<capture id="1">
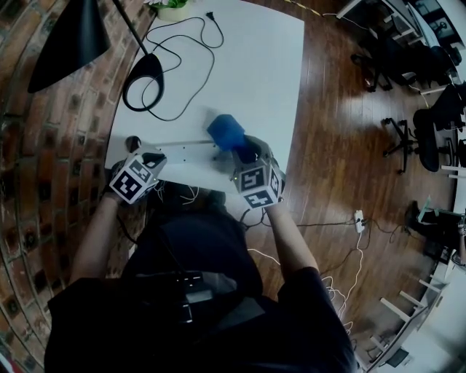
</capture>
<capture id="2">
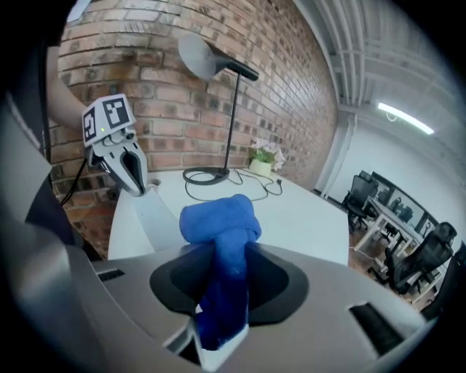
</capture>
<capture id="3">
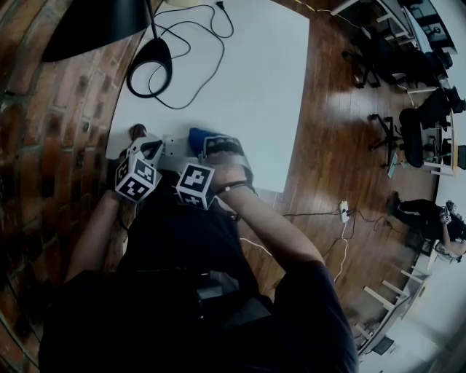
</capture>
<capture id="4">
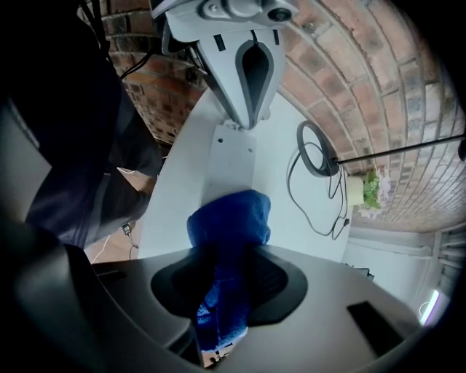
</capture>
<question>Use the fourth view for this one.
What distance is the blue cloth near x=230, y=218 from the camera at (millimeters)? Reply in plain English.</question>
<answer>The camera is separated from the blue cloth near x=230, y=218 by 102 mm.</answer>
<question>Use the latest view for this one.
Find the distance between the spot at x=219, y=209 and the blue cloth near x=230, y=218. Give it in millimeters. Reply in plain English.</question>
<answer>The vector from the spot at x=219, y=209 to the blue cloth near x=230, y=218 has a length of 14 mm.</answer>
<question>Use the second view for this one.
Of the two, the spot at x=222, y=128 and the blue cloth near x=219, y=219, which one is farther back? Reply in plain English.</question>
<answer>Comparing the spot at x=222, y=128 with the blue cloth near x=219, y=219, the object at greater depth is the spot at x=222, y=128.</answer>
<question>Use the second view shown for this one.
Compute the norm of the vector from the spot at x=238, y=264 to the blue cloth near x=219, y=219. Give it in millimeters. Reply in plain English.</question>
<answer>The 3D distance between the spot at x=238, y=264 and the blue cloth near x=219, y=219 comes to 48 mm.</answer>
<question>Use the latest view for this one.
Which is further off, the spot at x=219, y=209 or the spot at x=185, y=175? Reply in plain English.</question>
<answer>Given the spot at x=219, y=209 and the spot at x=185, y=175, the farther one from the lens is the spot at x=185, y=175.</answer>
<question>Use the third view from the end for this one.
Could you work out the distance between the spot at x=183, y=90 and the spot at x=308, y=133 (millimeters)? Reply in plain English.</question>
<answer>The segment joining the spot at x=183, y=90 and the spot at x=308, y=133 has a length of 1381 mm.</answer>
